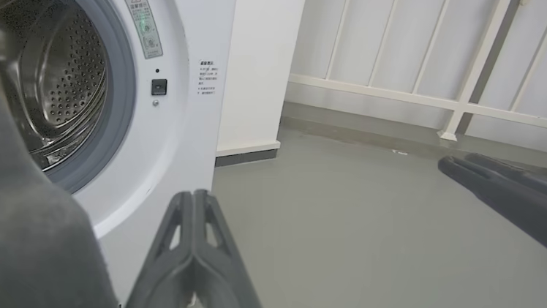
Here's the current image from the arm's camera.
Input: Is the spot at 113,42 nearer to the camera than the spot at 404,174, or the other way round?
Output: the spot at 113,42
Input: Please tell me the depth of the spot at 409,39 as seen from the camera.
Output: approx. 1.69 metres
Input: Need the farther of the spot at 503,52 and the spot at 174,156 from the camera.
Output: the spot at 503,52
